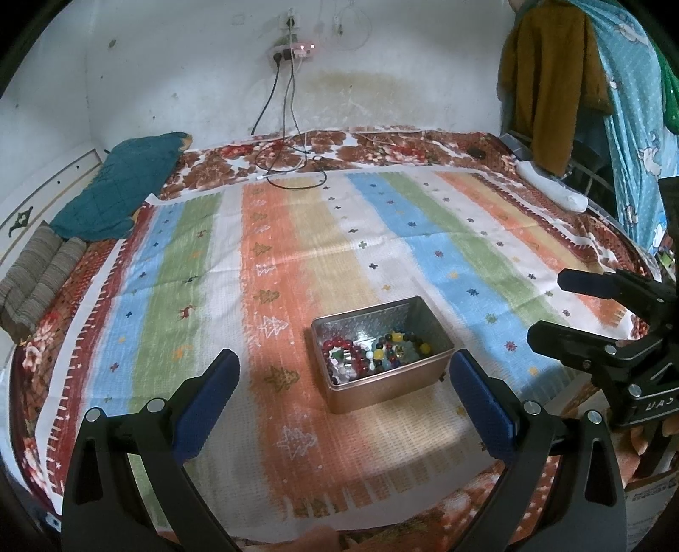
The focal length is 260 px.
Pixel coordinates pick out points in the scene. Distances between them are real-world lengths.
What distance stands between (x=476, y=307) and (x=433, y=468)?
0.874ft

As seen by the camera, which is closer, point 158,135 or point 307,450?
point 307,450

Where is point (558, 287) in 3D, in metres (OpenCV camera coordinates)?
(0.466, 0.015, 0.426)

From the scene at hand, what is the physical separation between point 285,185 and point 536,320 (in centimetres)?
69.9

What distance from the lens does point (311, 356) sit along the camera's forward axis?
1.047 ft

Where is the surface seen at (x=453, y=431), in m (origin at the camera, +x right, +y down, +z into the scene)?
(0.122, 0.167, 0.236)

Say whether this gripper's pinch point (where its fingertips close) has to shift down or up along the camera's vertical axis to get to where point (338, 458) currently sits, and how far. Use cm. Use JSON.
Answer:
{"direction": "down", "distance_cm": 14.6}

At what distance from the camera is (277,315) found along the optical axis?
0.365m

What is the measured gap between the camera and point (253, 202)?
2.057ft

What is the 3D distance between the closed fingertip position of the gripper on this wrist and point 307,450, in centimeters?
17.4

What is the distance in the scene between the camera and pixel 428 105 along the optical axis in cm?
100.9

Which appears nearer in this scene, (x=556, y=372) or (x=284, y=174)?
(x=556, y=372)

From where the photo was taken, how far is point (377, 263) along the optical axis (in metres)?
0.465

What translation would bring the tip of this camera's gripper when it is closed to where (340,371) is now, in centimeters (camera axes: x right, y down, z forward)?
(-0.4, 7.6, 17.4)

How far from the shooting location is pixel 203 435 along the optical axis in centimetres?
7.4

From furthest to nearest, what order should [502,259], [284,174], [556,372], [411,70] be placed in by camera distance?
[411,70] → [284,174] → [502,259] → [556,372]

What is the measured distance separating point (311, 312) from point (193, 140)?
1012 mm

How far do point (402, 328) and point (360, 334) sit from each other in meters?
0.059

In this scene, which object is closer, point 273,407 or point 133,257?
point 273,407

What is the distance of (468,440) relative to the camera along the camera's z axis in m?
0.223

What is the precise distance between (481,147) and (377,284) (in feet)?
3.505

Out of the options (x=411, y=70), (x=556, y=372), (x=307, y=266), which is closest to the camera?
(x=556, y=372)

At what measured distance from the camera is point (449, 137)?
3.527ft

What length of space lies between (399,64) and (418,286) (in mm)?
1059

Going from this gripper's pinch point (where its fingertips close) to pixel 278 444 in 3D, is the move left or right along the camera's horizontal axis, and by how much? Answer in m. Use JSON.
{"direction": "left", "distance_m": 0.068}

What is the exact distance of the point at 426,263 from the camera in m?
0.467

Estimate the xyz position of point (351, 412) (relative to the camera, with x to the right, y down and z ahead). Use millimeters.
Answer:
(9, 147, 265)
